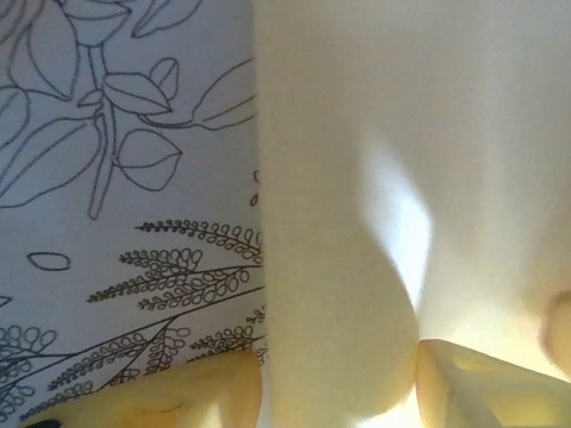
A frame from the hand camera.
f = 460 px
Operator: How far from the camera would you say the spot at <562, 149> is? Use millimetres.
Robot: 99 mm.
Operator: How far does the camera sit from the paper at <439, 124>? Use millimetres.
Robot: 85 mm.
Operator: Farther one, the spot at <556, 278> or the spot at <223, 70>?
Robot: The spot at <556, 278>.
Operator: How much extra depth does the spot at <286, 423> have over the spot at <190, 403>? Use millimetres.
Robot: 27 mm.
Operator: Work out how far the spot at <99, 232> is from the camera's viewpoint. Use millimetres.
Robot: 73 mm.
